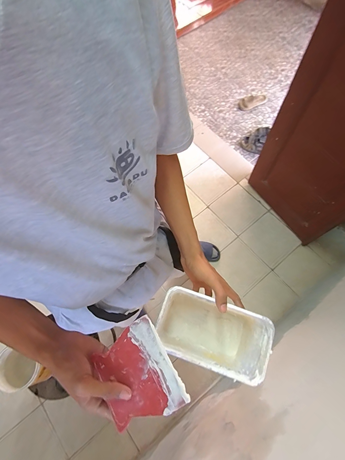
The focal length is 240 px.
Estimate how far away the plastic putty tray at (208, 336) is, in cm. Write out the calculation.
Edge pixels: (158, 315), (270, 356)
True span ≈ 23.8 cm
Apparent span = √((270 - 158)² + (356 - 315)²) = 119 px
Depth = focal length × true span / apparent span = 240 × 23.8 / 119 = 48.0 cm
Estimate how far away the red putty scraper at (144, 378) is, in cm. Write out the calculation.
Edge pixels: (125, 328), (170, 415)
True span ≈ 13.9 cm
Apparent span = √((170 - 125)² + (415 - 328)²) = 98 px
Depth = focal length × true span / apparent span = 240 × 13.9 / 98 = 34.0 cm
